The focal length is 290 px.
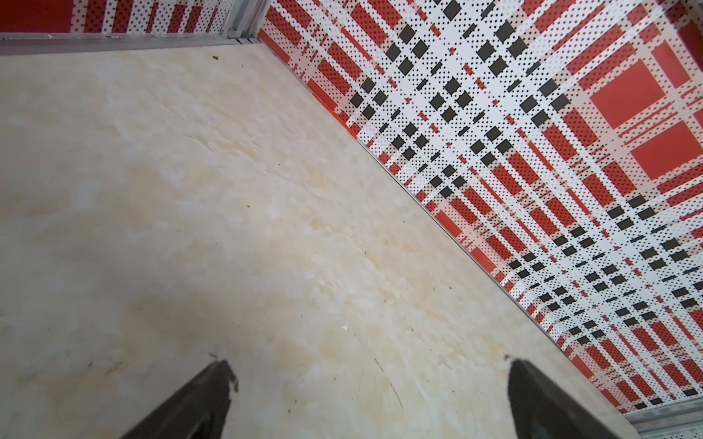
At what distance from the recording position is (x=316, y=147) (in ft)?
1.377

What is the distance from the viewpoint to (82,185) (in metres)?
0.205

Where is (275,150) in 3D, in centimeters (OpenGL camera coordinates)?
(-9.1, 7.9, -35.7)

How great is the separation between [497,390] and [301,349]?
296mm

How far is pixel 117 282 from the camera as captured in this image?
18.7 centimetres

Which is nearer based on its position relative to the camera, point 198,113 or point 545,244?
point 198,113

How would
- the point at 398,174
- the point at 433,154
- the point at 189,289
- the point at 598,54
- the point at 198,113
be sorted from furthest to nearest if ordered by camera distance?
the point at 398,174
the point at 433,154
the point at 598,54
the point at 198,113
the point at 189,289

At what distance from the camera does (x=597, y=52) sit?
40.0 centimetres

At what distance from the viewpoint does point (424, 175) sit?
587 millimetres

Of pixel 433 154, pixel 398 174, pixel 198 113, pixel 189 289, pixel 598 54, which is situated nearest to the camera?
pixel 189 289

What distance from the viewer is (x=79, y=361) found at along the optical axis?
159mm

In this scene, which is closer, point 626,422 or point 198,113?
point 198,113

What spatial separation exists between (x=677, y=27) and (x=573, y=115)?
0.145 metres

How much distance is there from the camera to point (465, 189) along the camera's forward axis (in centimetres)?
57.4

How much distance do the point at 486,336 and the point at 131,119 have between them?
50.1 cm

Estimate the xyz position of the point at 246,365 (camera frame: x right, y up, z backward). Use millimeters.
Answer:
(-72, -94, -206)

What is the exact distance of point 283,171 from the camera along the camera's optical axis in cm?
34.4

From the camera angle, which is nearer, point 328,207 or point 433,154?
point 328,207

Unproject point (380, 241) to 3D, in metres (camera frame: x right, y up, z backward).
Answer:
(0.041, -0.027, -0.395)

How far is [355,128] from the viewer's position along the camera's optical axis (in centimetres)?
57.7

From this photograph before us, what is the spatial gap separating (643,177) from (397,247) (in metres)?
0.445

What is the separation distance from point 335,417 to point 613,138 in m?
0.564

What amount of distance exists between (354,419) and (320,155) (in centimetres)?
30.2
